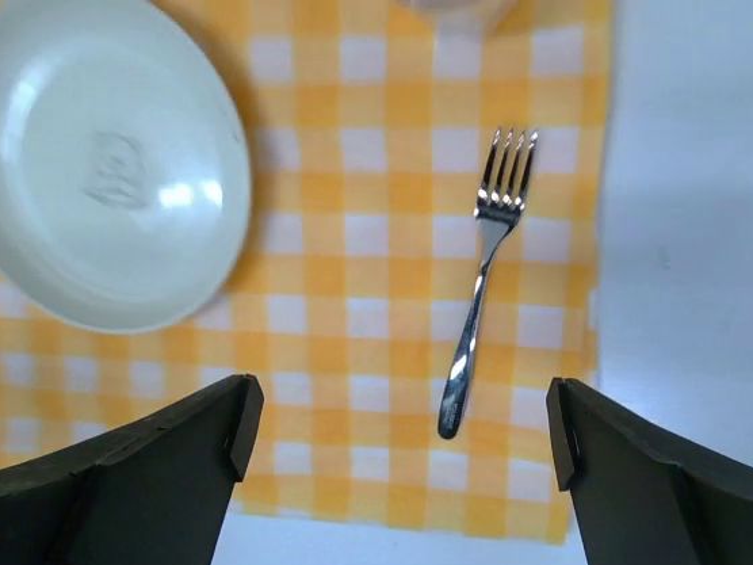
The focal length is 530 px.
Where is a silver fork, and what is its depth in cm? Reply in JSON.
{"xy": [499, 210], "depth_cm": 30.0}
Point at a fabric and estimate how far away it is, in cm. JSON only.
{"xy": [373, 114], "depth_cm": 29.6}
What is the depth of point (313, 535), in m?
0.383
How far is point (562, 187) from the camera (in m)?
0.292
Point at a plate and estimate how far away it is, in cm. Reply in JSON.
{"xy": [114, 182], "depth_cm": 32.9}
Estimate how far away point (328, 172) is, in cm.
30.8
